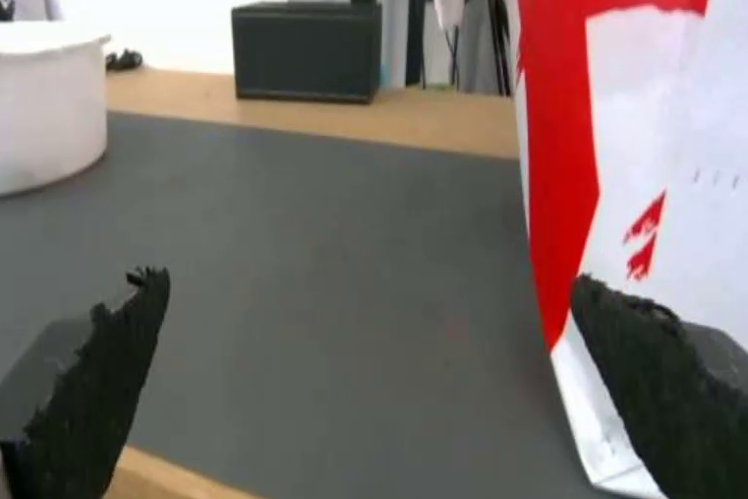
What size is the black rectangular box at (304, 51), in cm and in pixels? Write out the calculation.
Physical size ≈ 20.9 cm
Edge pixels: (234, 50), (379, 53)
Apparent size = √((379 − 234)² + (53 − 50)²) = 145 px
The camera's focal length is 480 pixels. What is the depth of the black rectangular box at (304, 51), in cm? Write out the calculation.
Distance = focal length × physical size / apparent size = 480 × 20.9 / 145 = 69.2 cm
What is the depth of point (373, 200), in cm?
45.5
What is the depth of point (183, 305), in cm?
32.7
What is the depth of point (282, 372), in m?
0.278
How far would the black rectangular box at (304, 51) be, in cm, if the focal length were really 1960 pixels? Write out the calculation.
Distance = focal length × physical size / apparent size = 1960 × 20.9 / 145 = 282.5 cm
